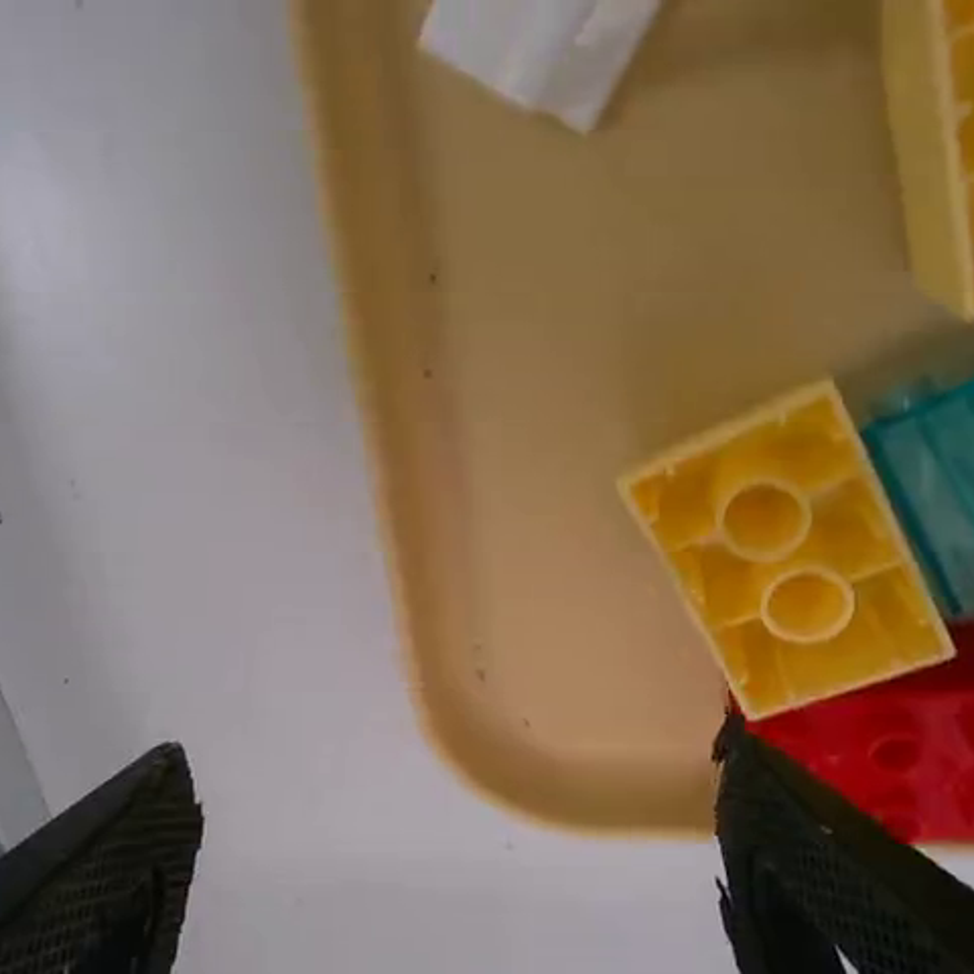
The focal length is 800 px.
Question: Along the viewing direction, how far away is the small yellow block? Tell me briefly.
Answer: Depth: 11.6 cm.

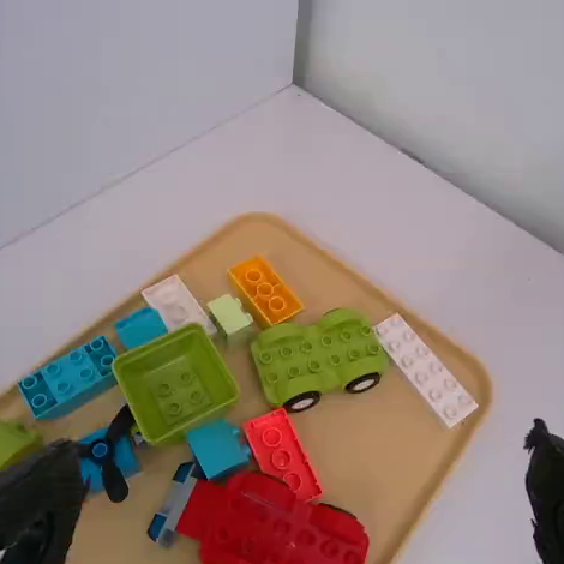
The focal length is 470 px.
Question: Along the viewing direction, how far away is the white brick near column 424, row 371? Tell me briefly.
Answer: Depth: 36.3 cm.

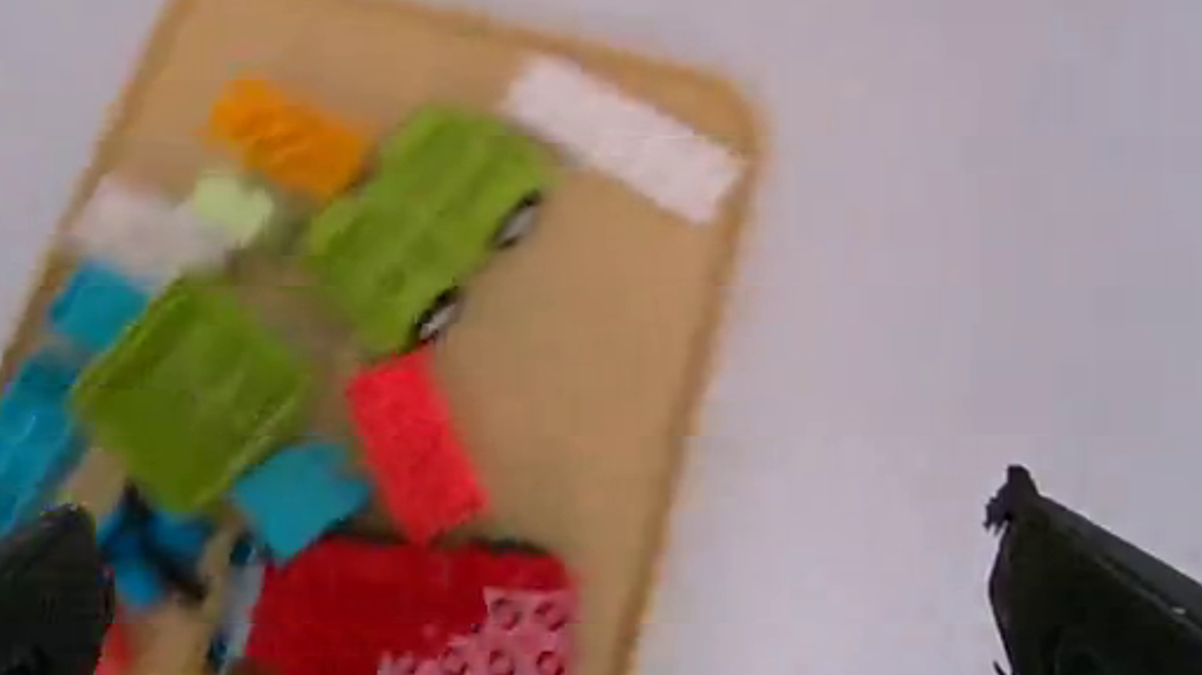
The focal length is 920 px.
Question: Along the viewing direction, how far away is the green hollow block near column 195, row 394? Tell me briefly.
Answer: Depth: 32.7 cm.

